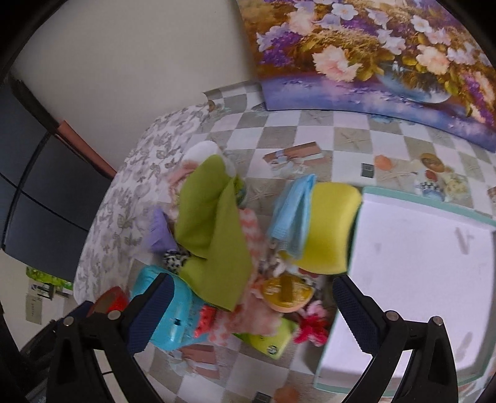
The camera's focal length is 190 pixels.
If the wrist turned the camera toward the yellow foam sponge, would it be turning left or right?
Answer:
Right
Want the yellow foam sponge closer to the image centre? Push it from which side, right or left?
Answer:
Right
